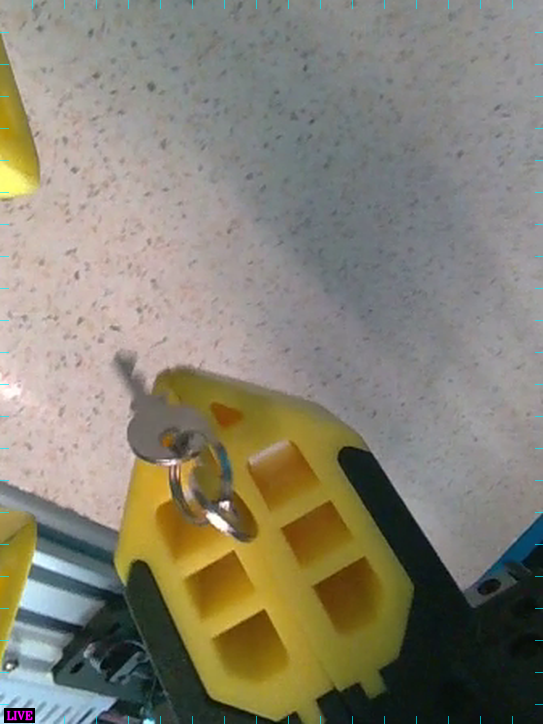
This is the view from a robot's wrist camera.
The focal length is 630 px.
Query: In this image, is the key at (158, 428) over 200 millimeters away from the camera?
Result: nope
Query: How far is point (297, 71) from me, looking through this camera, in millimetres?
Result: 280 millimeters
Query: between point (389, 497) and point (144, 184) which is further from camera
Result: point (144, 184)
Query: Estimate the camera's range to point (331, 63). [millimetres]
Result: 286 millimeters
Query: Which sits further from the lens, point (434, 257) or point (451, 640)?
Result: point (434, 257)
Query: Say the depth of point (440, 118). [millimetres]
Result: 331 millimeters
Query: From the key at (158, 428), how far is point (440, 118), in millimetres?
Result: 284 millimeters
